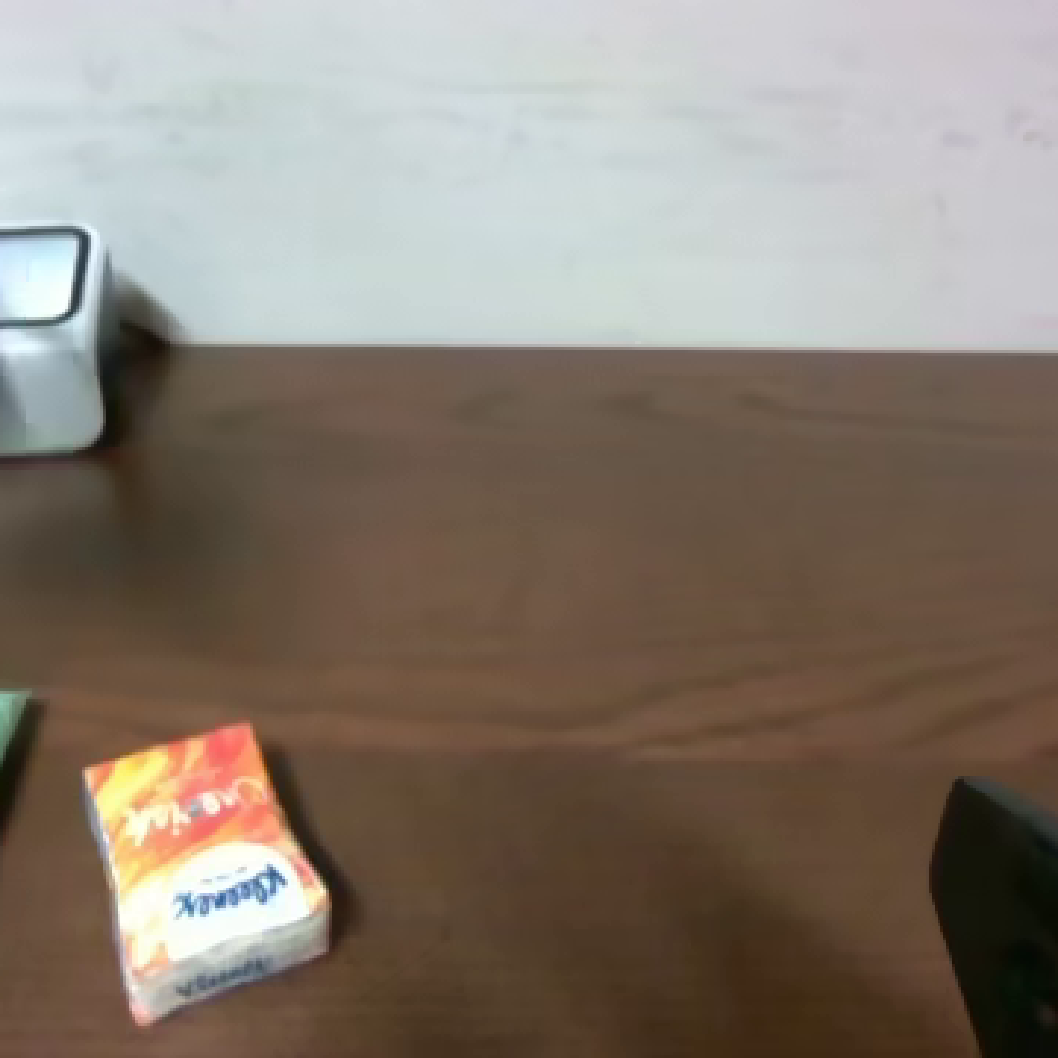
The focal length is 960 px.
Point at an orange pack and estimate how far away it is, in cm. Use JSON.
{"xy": [207, 865], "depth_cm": 24.6}
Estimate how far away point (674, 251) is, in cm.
56.1
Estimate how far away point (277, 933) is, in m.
0.239
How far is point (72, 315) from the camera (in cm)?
46.9
